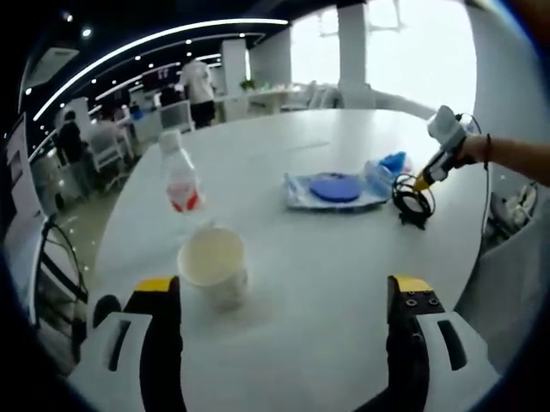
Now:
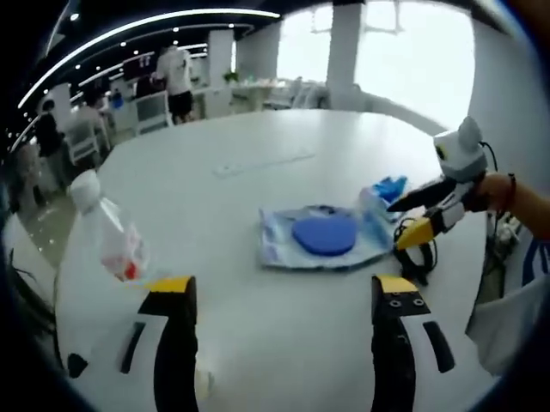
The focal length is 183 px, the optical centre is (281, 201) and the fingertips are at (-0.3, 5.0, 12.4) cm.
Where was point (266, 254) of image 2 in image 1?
[291, 199]
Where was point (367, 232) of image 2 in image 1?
[369, 188]
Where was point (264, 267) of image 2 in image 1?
[288, 209]
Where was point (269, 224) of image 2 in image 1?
[292, 182]
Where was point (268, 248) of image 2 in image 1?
[292, 196]
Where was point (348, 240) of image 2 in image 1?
[354, 193]
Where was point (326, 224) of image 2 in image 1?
[336, 183]
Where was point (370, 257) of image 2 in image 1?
[372, 202]
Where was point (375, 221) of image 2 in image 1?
[376, 181]
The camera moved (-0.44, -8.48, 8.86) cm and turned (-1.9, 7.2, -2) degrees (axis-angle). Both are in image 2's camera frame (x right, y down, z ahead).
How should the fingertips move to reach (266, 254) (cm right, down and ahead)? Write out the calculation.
In image 1: (291, 199)
Lens distortion: small
Without the rotation = (291, 199) rotated by (1.9, -7.2, 2) degrees = (268, 193)
Disparity in y = 193 − 254 = -61 px
Pixels from centre = 193 − 201 = -8 px
Depth = (focal length × move down − pixels from centre × move ahead) / disparity = (183 × (-8.48) − (-8) × 8.86) / (-61) = (-1551.84 − (-70.88)) / (-61) = -1480.96 / (-61) = 24.3 cm
Right of the camera ≈ -2.1 cm
Down from the camera ≈ 7.3 cm
From the fingertips = (right, down, depth) − fingertips = (-2.1, 7.3, 24.3) − (-0.3, 5.0, 12.4) = (-1.8, 2.3, 11.9) cm
Would closing now pinch that exact spot? no
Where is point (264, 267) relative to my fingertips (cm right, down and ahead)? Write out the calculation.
In image 1: (288, 209)
Lens distortion: small
Without the rotation = (288, 209) rotated by (1.9, -7.2, 2) degrees = (265, 203)
Disparity in y = 203 − 267 = -64 px
Pixels from centre = 203 − 201 = 2 px
Depth = (focal length × move down − pixels from centre × move ahead) / disparity = (183 × (-8.48) − 2 × 8.86) / (-64) = (-1551.84 − 17.72) / (-64) = -1569.56 / (-64) = 24.5 cm
Right of the camera ≈ -2.5 cm
Down from the camera ≈ 9.4 cm
From the fingertips = (right, down, depth) − fingertips = (-2.5, 9.4, 24.5) − (-0.3, 5.0, 12.4) = (-2.2, 4.4, 12.1) cm
Would closing now pinch that exact spot? no
